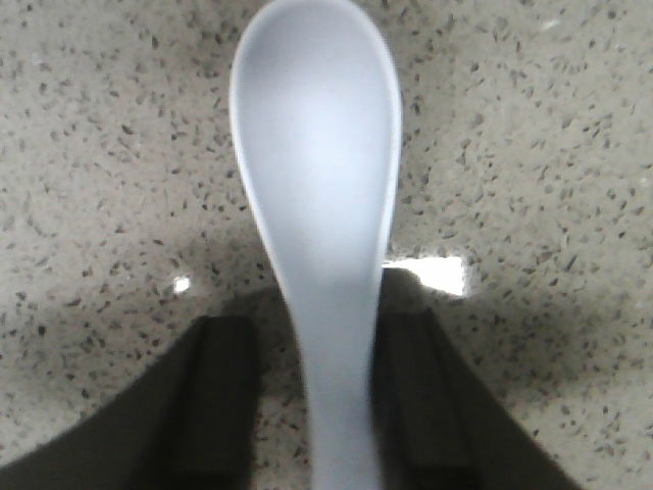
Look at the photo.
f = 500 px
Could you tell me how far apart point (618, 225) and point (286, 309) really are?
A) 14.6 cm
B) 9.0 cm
B
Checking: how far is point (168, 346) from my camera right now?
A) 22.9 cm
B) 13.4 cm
B
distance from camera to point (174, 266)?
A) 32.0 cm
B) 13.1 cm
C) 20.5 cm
B
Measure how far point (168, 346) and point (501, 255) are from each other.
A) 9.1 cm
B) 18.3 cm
A
